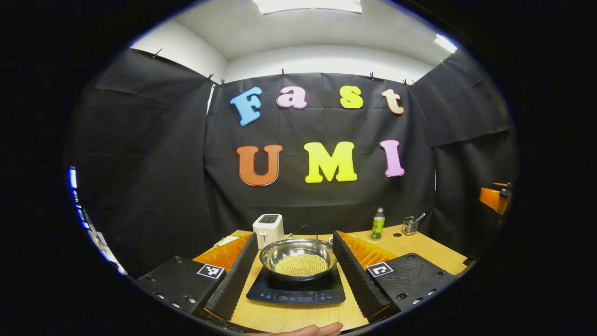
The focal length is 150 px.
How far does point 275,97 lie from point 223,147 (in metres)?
0.566

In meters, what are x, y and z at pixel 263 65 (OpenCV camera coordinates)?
(-0.375, -1.338, 1.245)

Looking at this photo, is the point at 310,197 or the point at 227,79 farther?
the point at 227,79

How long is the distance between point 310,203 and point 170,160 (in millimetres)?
945

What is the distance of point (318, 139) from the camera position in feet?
3.141

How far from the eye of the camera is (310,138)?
3.125 feet

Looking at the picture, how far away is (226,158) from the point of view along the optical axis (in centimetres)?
96.7

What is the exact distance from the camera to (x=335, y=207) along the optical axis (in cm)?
92.0

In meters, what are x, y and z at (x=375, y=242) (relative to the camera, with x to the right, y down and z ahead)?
(0.423, 0.442, 0.634)

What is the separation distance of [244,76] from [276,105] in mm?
774

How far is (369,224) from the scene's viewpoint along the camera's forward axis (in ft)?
2.925

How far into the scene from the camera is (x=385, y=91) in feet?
2.975

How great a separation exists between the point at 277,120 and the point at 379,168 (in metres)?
0.792

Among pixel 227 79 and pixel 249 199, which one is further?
pixel 227 79

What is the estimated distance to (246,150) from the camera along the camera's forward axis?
965 millimetres

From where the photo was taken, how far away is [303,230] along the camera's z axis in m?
0.924

